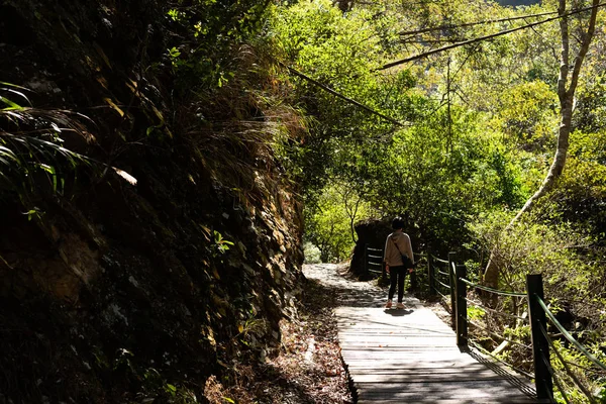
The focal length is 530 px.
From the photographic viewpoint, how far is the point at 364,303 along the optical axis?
39.7 ft

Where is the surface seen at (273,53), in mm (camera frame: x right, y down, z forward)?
(-405, -2026, 7258)

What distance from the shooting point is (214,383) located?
448 cm

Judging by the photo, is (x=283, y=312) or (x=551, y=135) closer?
(x=283, y=312)

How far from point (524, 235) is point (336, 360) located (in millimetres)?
5585

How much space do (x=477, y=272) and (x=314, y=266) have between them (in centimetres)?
1037

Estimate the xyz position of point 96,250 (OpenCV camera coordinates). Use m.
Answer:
(-1.47, 0.35, 3.79)

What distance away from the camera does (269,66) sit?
718 centimetres

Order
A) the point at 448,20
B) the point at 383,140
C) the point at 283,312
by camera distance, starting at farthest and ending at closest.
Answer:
the point at 448,20
the point at 383,140
the point at 283,312

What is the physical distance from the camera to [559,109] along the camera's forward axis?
74.4 ft

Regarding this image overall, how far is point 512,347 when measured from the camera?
30.8ft

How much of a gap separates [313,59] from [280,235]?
12.0ft

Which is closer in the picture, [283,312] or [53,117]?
[53,117]

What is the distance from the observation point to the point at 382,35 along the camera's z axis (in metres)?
14.6

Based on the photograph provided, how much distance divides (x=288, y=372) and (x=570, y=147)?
14.9 meters

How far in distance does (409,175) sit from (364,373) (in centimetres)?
1092

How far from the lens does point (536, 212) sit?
13.1 m

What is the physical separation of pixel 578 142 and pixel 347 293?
370 inches

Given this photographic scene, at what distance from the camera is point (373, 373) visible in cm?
632

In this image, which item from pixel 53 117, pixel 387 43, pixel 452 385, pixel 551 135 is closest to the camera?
pixel 53 117

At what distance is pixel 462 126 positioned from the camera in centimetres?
1888

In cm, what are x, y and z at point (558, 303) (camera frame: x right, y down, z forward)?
(494, 196, 1033)

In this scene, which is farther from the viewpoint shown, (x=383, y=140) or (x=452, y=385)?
(x=383, y=140)
